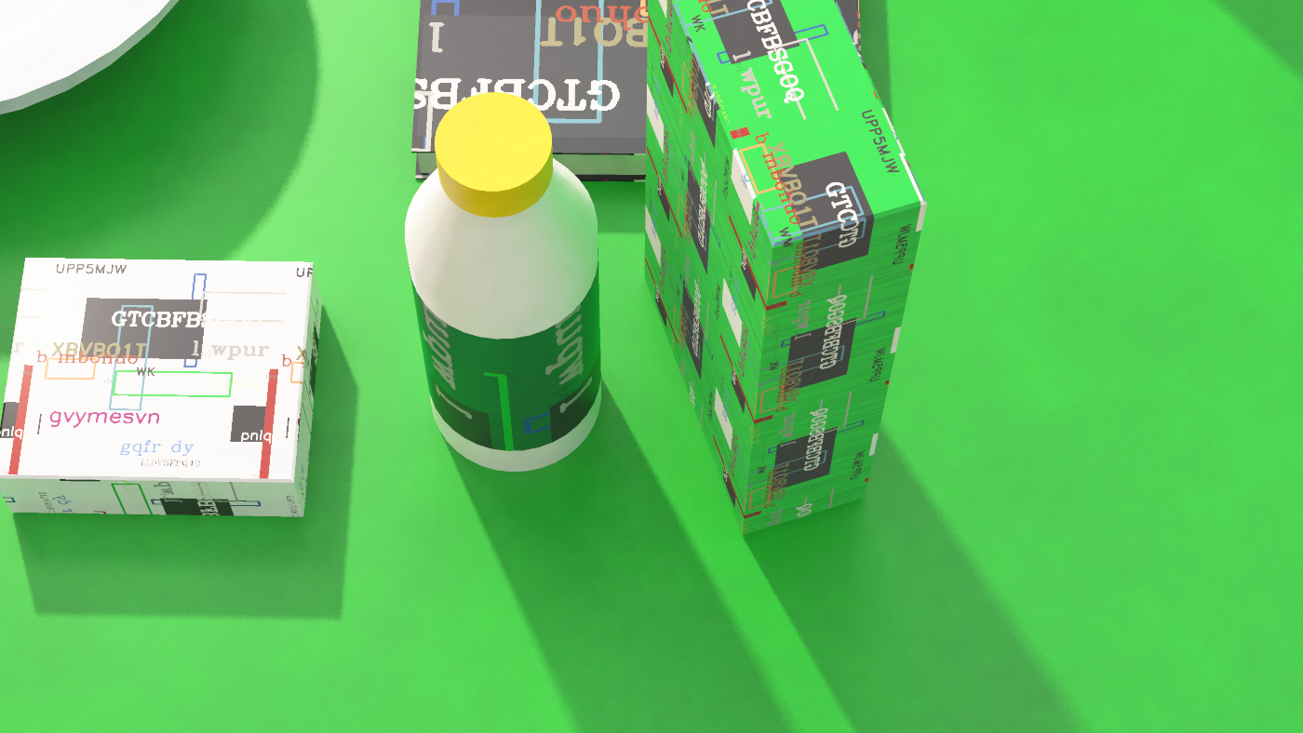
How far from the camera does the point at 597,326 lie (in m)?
0.703

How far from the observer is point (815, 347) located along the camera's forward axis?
634 mm

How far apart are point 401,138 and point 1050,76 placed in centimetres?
21.5

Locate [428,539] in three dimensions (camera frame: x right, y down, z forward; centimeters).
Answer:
(-6.7, 5.2, 73.1)

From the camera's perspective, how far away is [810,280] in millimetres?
599

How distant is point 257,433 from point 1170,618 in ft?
0.902

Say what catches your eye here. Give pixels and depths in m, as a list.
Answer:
- box (161,387): 0.724 m

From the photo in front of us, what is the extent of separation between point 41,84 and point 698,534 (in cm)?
24.3

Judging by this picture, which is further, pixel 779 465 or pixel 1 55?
pixel 1 55

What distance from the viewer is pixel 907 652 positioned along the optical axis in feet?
2.349

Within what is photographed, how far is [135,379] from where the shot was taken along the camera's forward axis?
28.54 inches

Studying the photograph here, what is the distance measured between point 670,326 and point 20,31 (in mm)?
244

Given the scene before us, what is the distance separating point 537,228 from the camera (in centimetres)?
63.9

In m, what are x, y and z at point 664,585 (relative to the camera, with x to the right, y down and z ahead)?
(0.004, 0.065, 0.725)

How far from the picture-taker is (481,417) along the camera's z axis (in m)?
0.710

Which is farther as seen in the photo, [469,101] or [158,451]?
[158,451]

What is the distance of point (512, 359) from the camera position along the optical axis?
675 millimetres
